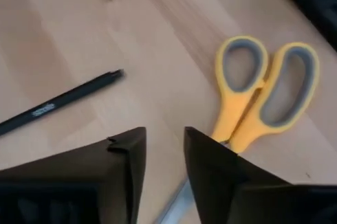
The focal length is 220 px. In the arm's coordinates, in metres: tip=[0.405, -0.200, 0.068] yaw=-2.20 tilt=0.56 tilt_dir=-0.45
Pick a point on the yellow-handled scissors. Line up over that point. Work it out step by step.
Yellow-handled scissors: pixel (260, 93)
Spot straight below the gripper: (165, 144)
Gap right in the picture ≈ 0.073 m
Gap up in the picture ≈ 0.036 m
Picture right, in the arm's axes = (cos(yaw), sin(yaw)) = (cos(-2.20), sin(-2.20)) = (-0.589, -0.808)
Picture up, in the arm's axes = (-sin(yaw), cos(yaw)) = (0.808, -0.589)
Move = gap right × picture right + gap up × picture up = 0.073 × (-0.589, -0.808) + 0.036 × (0.808, -0.589) = (-0.014, -0.080) m
Target = tip + move = (0.405, -0.200) + (-0.014, -0.080) = (0.391, -0.280) m
Distance to move = √((-0.014)² + (-0.080)²) = 0.081 m
Lined up before the move (within 0.02 m)? 0.081 ≥ 0.02, so no
